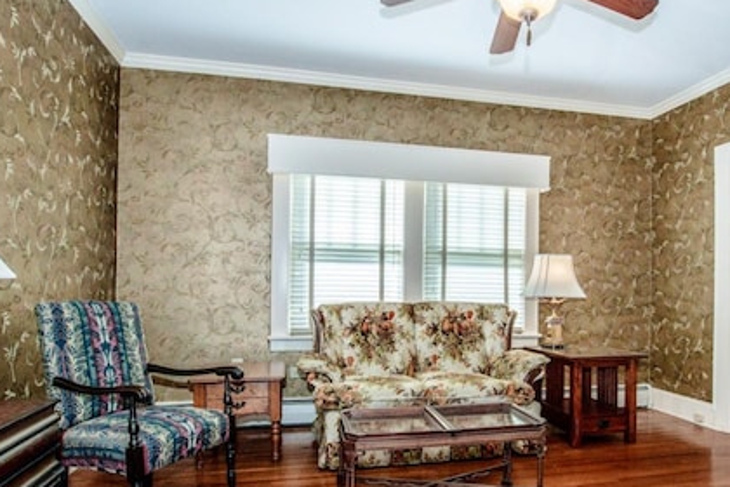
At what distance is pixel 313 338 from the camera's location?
4111 mm

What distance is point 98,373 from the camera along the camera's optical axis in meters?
2.90

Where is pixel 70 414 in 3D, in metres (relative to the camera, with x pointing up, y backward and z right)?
(-0.82, -2.68, -1.39)

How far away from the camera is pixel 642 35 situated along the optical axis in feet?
11.8

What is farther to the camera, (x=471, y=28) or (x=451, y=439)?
(x=471, y=28)

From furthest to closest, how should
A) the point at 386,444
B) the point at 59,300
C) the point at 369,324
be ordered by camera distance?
the point at 369,324 > the point at 59,300 > the point at 386,444

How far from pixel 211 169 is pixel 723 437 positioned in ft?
14.4

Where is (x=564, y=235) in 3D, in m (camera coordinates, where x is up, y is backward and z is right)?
(0.07, -4.73, 1.80)

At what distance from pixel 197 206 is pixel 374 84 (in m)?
1.71

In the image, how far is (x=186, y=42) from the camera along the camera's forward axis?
160 inches

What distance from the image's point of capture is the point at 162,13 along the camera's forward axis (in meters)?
3.67

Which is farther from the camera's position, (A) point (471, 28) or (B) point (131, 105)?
(B) point (131, 105)

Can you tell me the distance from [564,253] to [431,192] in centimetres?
133

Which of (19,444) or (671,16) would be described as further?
(671,16)

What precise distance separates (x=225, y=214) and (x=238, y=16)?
1435mm

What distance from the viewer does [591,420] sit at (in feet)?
12.0

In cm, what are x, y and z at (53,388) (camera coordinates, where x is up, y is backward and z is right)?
(-68, -264, -144)

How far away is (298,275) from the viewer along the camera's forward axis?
4414 mm

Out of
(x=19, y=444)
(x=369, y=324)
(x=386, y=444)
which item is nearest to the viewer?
(x=19, y=444)

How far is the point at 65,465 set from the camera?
2311mm

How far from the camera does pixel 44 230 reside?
3125 millimetres

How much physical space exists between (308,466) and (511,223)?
2640 millimetres

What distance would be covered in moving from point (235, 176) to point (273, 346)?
4.46 feet
